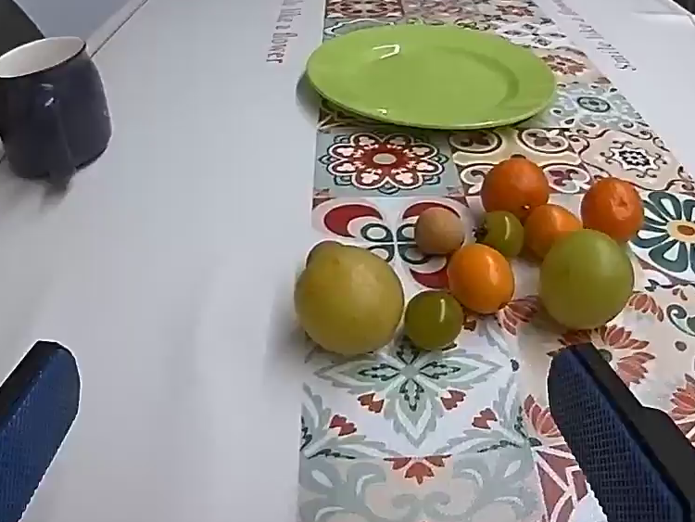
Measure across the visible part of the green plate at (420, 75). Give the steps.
True span ≈ 21.6 cm
Opposite edges: (306, 72), (554, 81)
Span in pixels = sqrt((554 - 306)^2 + (81 - 72)^2) = 248 px
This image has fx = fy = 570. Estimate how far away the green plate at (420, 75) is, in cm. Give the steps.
Distance = focal length * true span / span in pixels = 570 * 21.6 / 248 = 49.6 cm
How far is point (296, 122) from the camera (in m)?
0.45
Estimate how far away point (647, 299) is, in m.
0.28
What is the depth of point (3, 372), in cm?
25.2
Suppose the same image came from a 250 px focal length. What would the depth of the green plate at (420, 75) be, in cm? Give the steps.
Distance = focal length * true span / span in pixels = 250 * 21.6 / 248 = 21.8 cm
